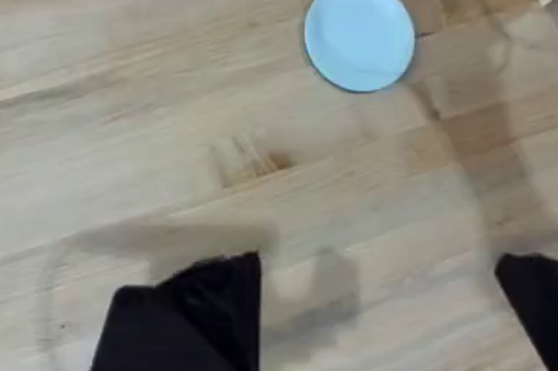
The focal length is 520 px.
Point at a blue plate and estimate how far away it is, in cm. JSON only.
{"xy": [360, 35], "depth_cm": 53.0}
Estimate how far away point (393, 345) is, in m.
0.517
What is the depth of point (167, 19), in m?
0.506
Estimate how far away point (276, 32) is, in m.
0.522
